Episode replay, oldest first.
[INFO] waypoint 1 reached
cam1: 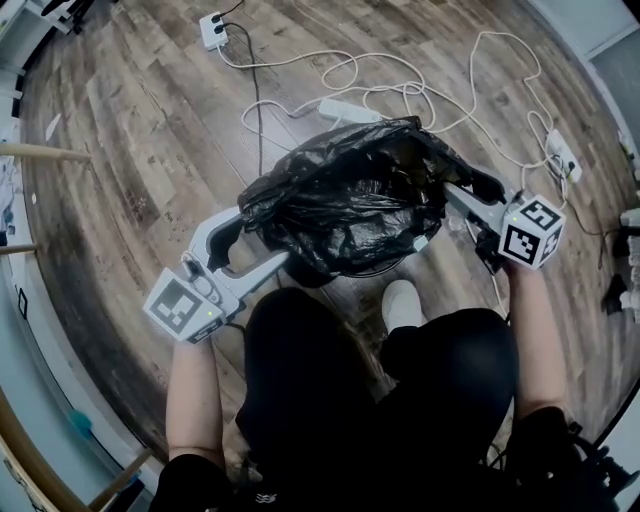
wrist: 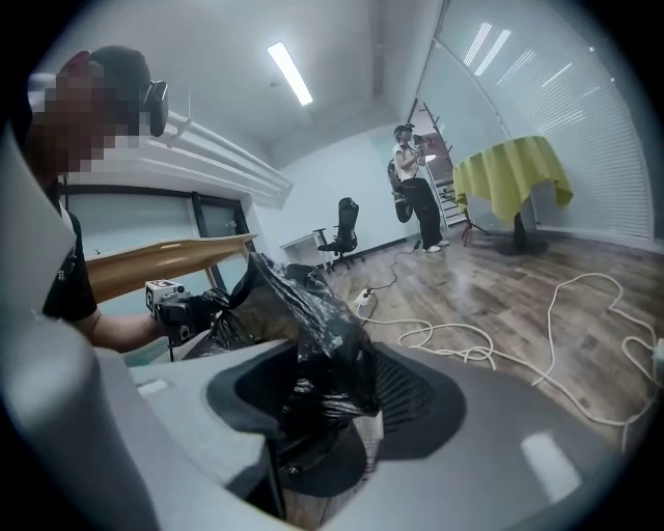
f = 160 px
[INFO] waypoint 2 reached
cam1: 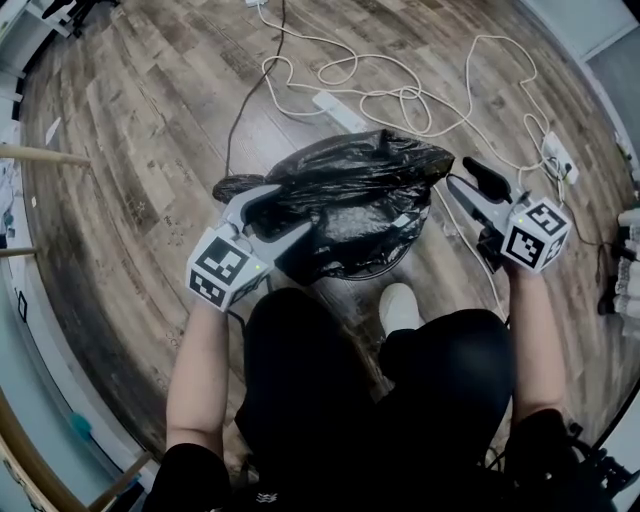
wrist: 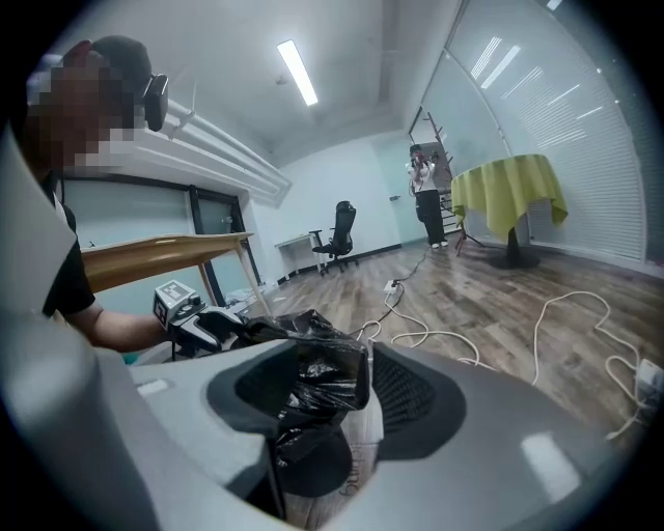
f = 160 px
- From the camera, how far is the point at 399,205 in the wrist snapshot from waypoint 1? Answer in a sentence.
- The point at 399,205 in the wrist snapshot from waypoint 1 is at a depth of 6.6 ft.
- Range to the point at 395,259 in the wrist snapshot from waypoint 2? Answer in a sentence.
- Looking through the camera, the point at 395,259 in the wrist snapshot from waypoint 2 is about 7.4 ft away.
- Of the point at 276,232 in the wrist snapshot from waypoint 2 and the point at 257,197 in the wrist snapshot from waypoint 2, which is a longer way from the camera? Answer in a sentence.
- Comparing the point at 257,197 in the wrist snapshot from waypoint 2 and the point at 276,232 in the wrist snapshot from waypoint 2, the more distant object is the point at 276,232 in the wrist snapshot from waypoint 2.
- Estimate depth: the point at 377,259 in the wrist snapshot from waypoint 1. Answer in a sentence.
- Along the camera's viewing axis, the point at 377,259 in the wrist snapshot from waypoint 1 is 7.9 ft out.
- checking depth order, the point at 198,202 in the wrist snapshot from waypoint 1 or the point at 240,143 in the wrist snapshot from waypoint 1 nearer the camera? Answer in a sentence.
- Of the point at 198,202 in the wrist snapshot from waypoint 1 and the point at 240,143 in the wrist snapshot from waypoint 1, the one in front from the camera's view is the point at 198,202 in the wrist snapshot from waypoint 1.
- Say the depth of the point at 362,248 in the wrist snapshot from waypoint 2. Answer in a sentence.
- The camera is separated from the point at 362,248 in the wrist snapshot from waypoint 2 by 10.9 ft.
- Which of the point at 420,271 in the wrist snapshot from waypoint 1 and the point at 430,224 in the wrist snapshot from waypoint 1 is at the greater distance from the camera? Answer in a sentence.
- When the point at 420,271 in the wrist snapshot from waypoint 1 and the point at 430,224 in the wrist snapshot from waypoint 1 are compared by camera distance, the farther is the point at 430,224 in the wrist snapshot from waypoint 1.
